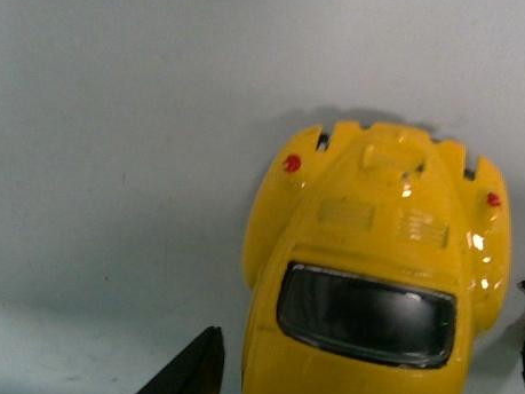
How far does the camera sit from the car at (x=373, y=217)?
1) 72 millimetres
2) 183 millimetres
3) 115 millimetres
1
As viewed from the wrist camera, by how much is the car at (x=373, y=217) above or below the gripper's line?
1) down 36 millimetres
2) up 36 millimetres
2
